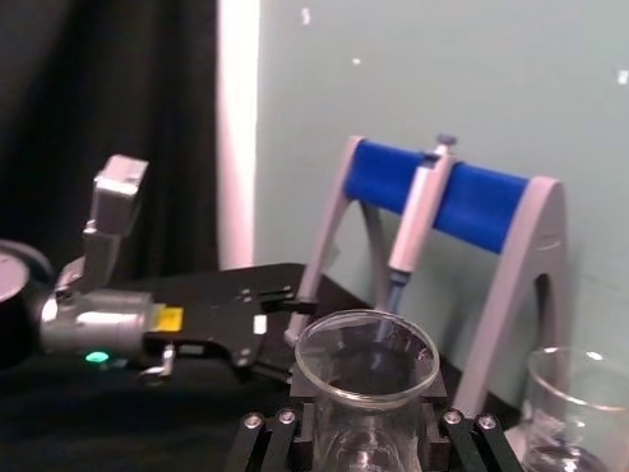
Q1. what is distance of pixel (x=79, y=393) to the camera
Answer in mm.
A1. 545

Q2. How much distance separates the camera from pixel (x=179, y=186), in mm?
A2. 1113

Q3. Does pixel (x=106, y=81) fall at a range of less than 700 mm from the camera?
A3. no

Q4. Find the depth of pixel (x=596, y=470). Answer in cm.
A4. 39.0

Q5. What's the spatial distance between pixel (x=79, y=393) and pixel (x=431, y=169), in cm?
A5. 43.1

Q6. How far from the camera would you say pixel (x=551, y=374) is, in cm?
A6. 45.2

